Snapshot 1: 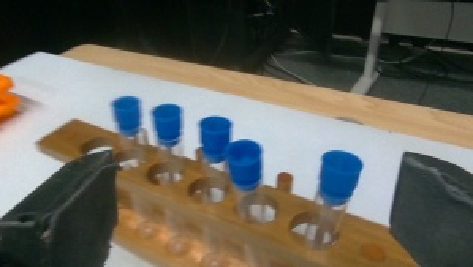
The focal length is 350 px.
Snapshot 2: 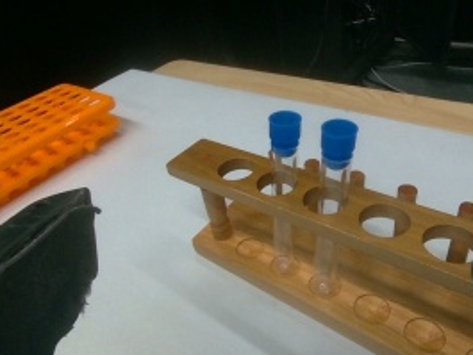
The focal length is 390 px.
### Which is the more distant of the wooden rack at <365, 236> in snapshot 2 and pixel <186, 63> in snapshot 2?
pixel <186, 63> in snapshot 2

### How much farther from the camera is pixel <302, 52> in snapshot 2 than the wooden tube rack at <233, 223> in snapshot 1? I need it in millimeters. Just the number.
1446

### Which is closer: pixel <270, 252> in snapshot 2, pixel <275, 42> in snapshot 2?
pixel <270, 252> in snapshot 2

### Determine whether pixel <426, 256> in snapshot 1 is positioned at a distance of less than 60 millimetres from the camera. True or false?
false

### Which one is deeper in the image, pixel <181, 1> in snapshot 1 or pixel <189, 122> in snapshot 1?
pixel <181, 1> in snapshot 1

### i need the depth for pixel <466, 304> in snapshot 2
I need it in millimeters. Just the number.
210

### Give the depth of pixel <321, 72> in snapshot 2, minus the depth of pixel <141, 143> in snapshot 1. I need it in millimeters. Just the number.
1436

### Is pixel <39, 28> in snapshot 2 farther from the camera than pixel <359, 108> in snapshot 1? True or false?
true

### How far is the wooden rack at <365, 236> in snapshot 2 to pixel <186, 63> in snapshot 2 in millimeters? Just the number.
600

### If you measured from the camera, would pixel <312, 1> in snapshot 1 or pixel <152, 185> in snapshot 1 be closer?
pixel <152, 185> in snapshot 1

